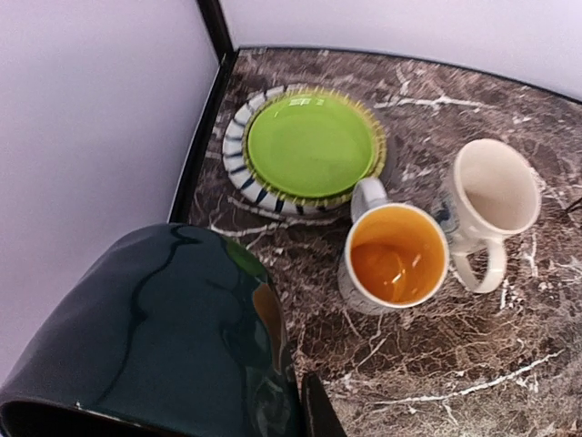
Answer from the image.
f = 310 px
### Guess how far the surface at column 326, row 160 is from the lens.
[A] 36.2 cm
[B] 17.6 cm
A

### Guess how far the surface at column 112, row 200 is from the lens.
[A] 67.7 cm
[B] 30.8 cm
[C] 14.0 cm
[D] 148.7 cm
B

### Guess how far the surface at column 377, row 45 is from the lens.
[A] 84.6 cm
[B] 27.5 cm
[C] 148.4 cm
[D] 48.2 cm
D

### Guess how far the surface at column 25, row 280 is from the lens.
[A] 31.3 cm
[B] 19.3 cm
B

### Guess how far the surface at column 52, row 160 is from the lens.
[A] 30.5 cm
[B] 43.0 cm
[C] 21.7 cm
C

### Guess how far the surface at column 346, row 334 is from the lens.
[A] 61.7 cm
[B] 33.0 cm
B

